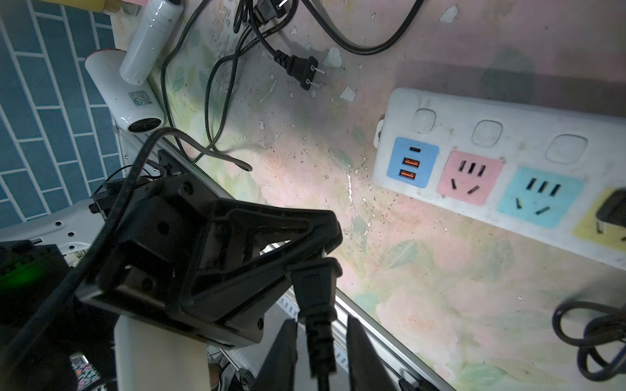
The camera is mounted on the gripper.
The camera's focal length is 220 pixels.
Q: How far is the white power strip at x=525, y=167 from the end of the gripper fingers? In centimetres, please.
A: I estimate 16.6 centimetres.
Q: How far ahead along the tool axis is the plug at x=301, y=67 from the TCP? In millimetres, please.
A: Approx. 199 millimetres.
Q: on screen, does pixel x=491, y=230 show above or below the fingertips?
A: Pixel x=491, y=230 appears above the fingertips in the image.
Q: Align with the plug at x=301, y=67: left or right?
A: Pretty sure it's left.
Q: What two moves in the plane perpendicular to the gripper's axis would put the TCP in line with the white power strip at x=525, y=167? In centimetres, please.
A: It's 13.9 centimetres right and 4.1 centimetres up in the gripper's frame.
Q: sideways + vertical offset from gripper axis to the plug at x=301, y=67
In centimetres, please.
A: The sideways and vertical offset from the gripper's axis to the plug at x=301, y=67 is 1.6 centimetres left and 10.2 centimetres up.
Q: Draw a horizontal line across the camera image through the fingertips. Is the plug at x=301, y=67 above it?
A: Yes.
